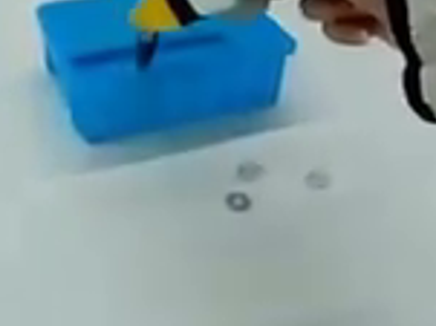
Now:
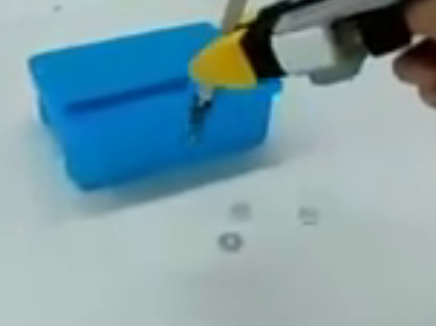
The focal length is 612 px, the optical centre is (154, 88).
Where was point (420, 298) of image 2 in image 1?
[426, 271]
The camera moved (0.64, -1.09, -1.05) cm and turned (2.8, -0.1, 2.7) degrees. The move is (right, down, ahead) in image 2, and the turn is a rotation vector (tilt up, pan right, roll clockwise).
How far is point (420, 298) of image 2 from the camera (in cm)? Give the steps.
In image 1: (426, 271)
Lens distortion: too large to triangulate
Depth by eye ≈ 33.1 cm
